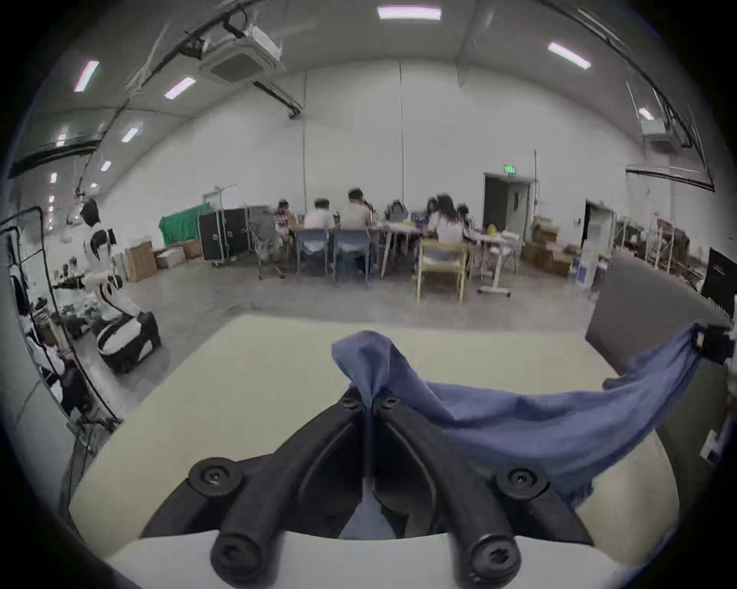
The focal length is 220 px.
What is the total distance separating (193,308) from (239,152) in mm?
5587

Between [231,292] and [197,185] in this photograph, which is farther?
[197,185]

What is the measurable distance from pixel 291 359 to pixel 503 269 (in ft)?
14.728

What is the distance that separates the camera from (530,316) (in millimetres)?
2103

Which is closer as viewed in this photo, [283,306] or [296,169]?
[283,306]

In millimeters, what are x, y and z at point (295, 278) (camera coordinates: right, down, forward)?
(-1170, -275, 3373)

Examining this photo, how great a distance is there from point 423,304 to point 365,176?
13.389 feet

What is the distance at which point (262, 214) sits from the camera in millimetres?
2854

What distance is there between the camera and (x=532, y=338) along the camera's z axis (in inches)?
34.52

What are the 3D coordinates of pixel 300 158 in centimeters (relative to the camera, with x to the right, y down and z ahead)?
(-185.4, -373.5, 498.9)

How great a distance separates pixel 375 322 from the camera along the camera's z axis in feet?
6.830

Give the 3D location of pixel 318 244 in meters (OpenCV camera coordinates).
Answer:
(-0.705, -0.730, 2.977)

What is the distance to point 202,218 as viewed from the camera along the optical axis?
3.792 metres

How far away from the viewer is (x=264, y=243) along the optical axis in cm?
308.1

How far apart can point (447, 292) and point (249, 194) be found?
20.356ft

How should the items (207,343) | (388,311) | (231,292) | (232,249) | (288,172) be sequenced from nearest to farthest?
(207,343), (388,311), (231,292), (232,249), (288,172)

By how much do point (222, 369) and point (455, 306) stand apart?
2289 millimetres

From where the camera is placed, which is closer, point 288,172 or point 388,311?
point 388,311

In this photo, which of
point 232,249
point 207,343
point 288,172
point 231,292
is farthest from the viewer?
point 288,172

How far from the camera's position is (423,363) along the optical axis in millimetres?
785

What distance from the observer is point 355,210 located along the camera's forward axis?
2.647 meters

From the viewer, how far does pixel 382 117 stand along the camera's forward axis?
4.322 m

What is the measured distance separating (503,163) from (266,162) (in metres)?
6.482
